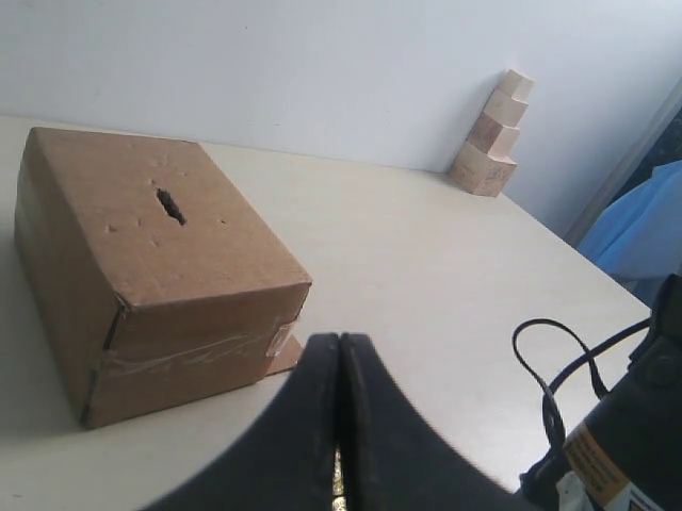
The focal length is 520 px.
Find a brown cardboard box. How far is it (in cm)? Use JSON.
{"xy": [168, 293], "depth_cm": 29.2}
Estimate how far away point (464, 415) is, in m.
0.473
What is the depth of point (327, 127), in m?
0.830
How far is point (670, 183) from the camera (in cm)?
178.7
